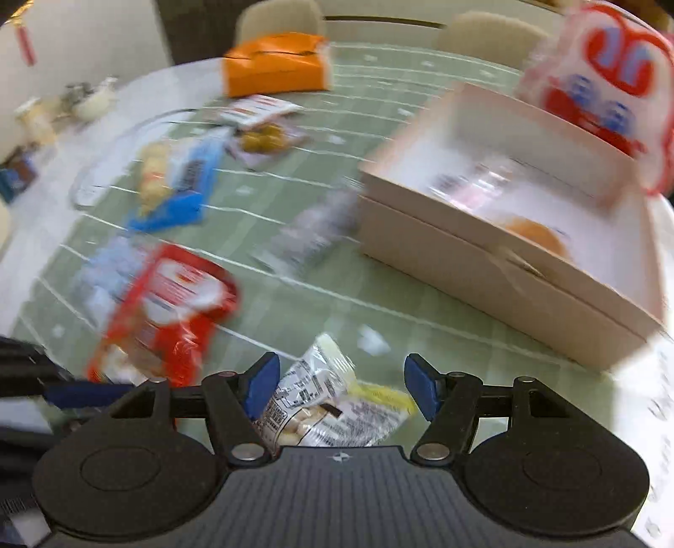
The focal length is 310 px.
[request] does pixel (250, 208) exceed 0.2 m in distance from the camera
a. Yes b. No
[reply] a. Yes
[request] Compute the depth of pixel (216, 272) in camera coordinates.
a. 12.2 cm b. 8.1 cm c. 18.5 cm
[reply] c. 18.5 cm
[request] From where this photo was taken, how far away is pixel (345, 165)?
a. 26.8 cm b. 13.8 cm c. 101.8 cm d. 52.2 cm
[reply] a. 26.8 cm
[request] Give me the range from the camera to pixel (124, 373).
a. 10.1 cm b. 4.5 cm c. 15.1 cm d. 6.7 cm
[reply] c. 15.1 cm
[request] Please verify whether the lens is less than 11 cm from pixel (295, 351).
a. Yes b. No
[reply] b. No
